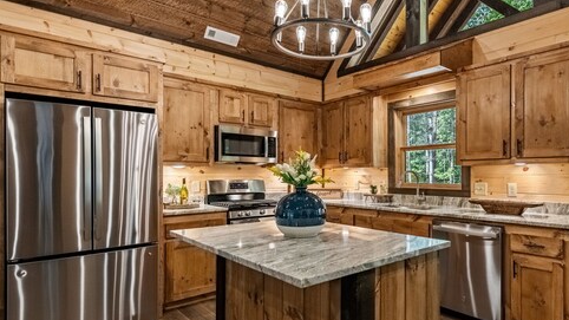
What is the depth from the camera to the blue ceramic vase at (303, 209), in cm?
208.8
